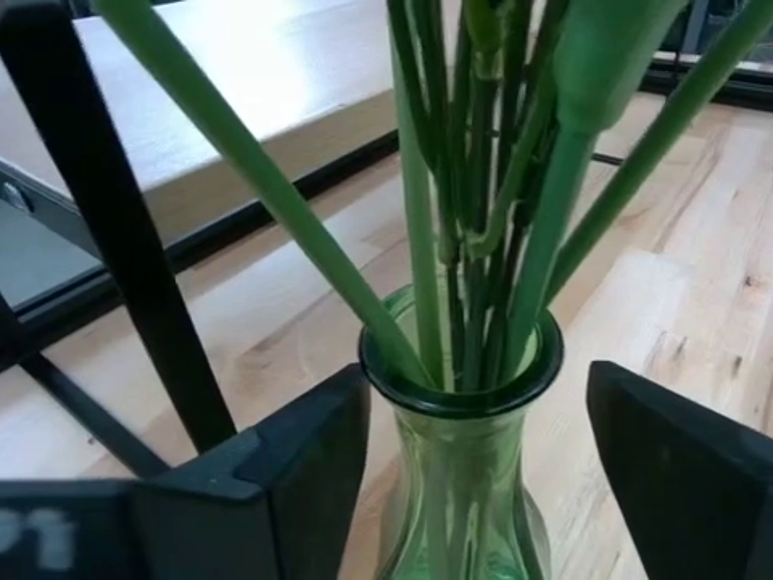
Q1. Quick one: in the image, is the green vase located at (462, 522) right of the green stem located at (155, 47) or left of it? Answer in JSON.
A1. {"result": "right"}

Q2. To be at the green vase located at (462, 522), must the green stem located at (155, 47) go farther from the camera or closer to it? Answer in JSON.
A2. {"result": "farther"}

Q3. in the photo, does the green vase located at (462, 522) have to go down or up to get to the green stem located at (155, 47)? Answer in JSON.
A3. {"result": "up"}

